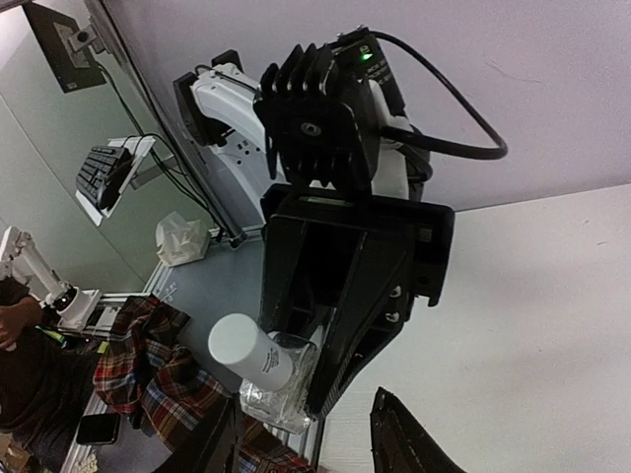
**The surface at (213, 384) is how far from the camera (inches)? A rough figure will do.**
It's roughly 22 inches from the lens.

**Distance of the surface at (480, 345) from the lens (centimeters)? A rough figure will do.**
The camera is 46 centimeters from the surface at (480, 345).

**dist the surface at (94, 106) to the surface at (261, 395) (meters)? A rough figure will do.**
My estimate is 1.49 meters.

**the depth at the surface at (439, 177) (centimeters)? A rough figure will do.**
Depth: 65 centimeters.

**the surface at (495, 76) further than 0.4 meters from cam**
Yes

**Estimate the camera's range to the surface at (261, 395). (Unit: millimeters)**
Depth: 107 millimeters.

